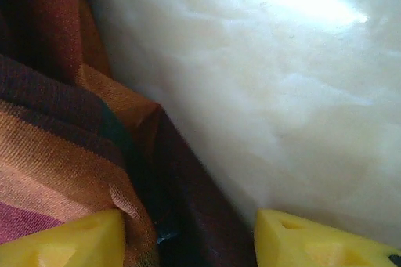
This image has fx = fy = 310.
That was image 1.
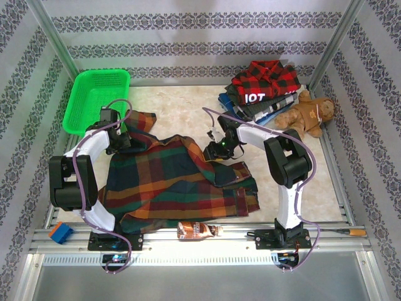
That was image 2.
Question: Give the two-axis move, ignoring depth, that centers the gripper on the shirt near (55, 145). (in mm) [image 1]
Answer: 35 millimeters to the left, 30 millimeters up

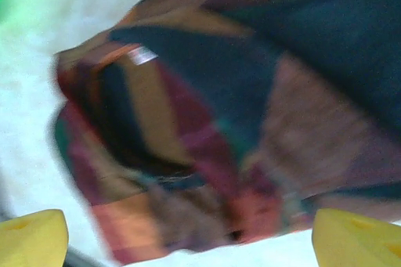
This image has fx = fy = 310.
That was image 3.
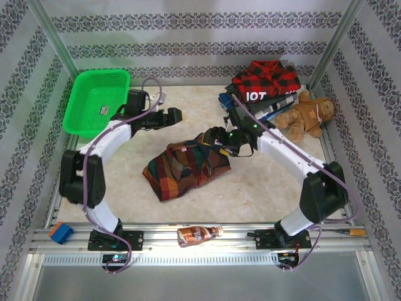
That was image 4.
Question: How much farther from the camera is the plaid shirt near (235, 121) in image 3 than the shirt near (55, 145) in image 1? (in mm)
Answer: 86 millimeters

